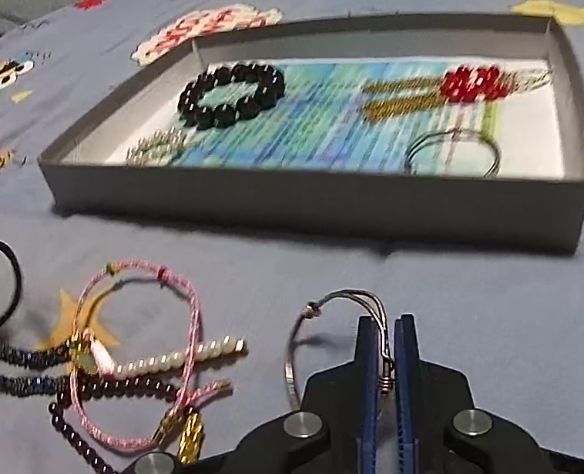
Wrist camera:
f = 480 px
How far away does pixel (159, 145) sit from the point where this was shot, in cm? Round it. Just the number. 30
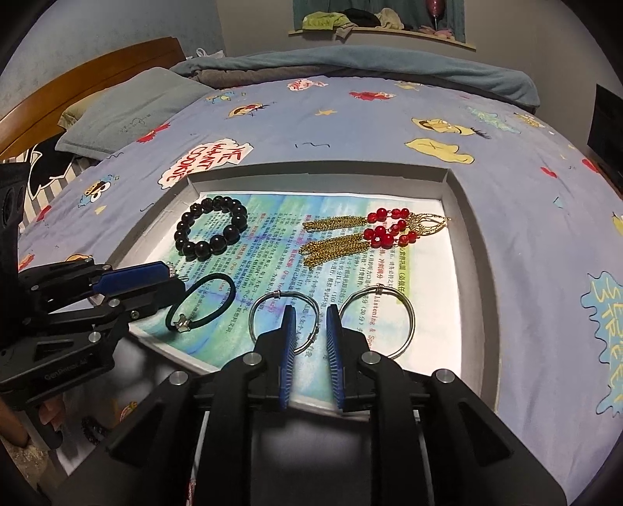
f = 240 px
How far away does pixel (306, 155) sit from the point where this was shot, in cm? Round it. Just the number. 30
